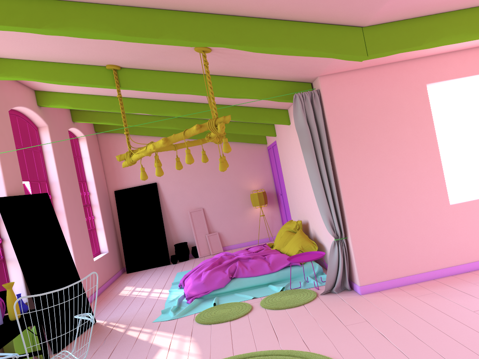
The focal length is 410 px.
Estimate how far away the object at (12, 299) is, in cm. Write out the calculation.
Edge pixels: (8, 282), (15, 320)
Real size ≈ 39.7 cm
Size in pixels = √((15 - 8)² + (320 - 282)²) = 39 px
Depth = focal length · real size / size in pixels = 410 · 39.7 / 39 = 417.4 cm
